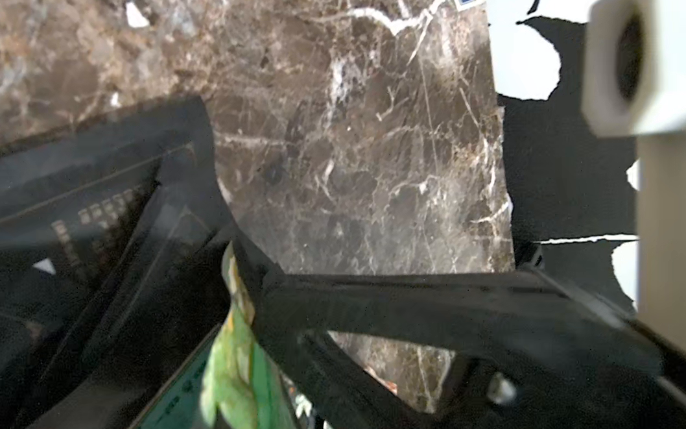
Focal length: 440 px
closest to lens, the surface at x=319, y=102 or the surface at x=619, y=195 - the surface at x=319, y=102
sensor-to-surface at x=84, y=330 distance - 0.100 meters
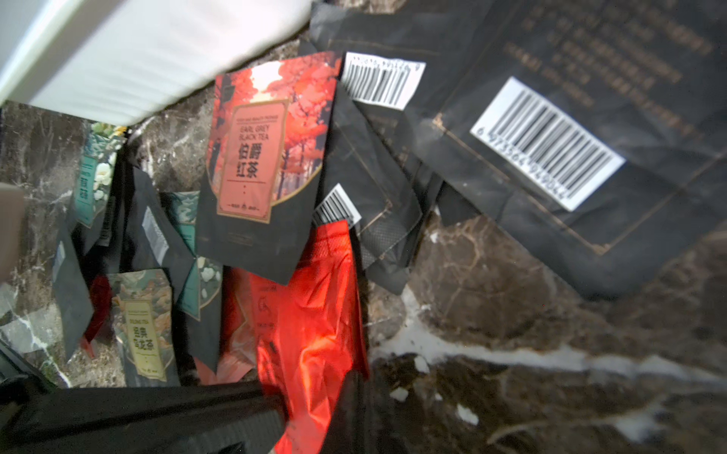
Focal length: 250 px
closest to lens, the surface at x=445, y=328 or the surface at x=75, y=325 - the surface at x=445, y=328
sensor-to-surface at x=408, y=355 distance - 0.093 meters
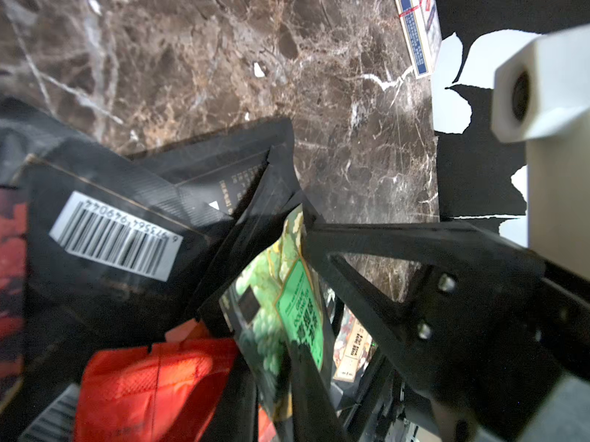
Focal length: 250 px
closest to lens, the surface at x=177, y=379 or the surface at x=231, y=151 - the surface at x=177, y=379
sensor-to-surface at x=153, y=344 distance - 0.078 meters
